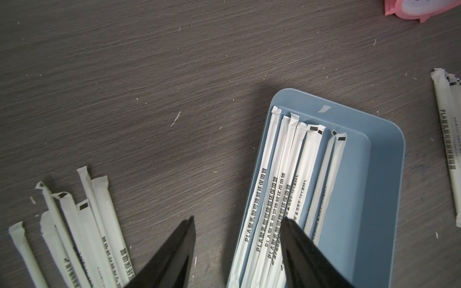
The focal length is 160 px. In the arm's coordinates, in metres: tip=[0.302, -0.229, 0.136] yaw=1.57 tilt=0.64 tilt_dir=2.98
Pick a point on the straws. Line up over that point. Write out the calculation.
Straws: at (274, 174)
Where the gripper would land: (222, 195)
Error right in the image ≈ 0.068 m
Error up in the image ≈ 0.025 m
Image right, in the arm's axes = (cos(yaw), sin(yaw)) = (cos(1.57), sin(1.57)) = (0.001, 1.000)
Image up, in the arm's axes = (-sin(yaw), cos(yaw)) = (-1.000, 0.001)
Move = error right × image right + error up × image up = 0.068 × (0.001, 1.000) + 0.025 × (-1.000, 0.001) = (-0.025, 0.068) m
Goal = tip + move = (0.302, -0.229) + (-0.025, 0.068) = (0.277, -0.161) m
Distance to move = √((-0.025)² + 0.068²) = 0.072 m
Lined up before moving (within 0.02 m)? 0.072 ≥ 0.02, so no
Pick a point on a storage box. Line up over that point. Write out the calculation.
Storage box: at (374, 199)
Where the gripper would land: (222, 195)
Error right in the image ≈ 0.205 m
Error up in the image ≈ -0.007 m
Image right, in the arm's axes = (cos(yaw), sin(yaw)) = (cos(1.57), sin(1.57)) = (0.001, 1.000)
Image up, in the arm's axes = (-sin(yaw), cos(yaw)) = (-1.000, 0.001)
Move = error right × image right + error up × image up = 0.205 × (0.001, 1.000) + (-0.007) × (-1.000, 0.001) = (0.007, 0.205) m
Goal = tip + move = (0.302, -0.229) + (0.007, 0.205) = (0.309, -0.024) m
Distance to move = √(0.007² + 0.205²) = 0.205 m
Lined up before moving (within 0.02 m)? 0.205 ≥ 0.02, so no
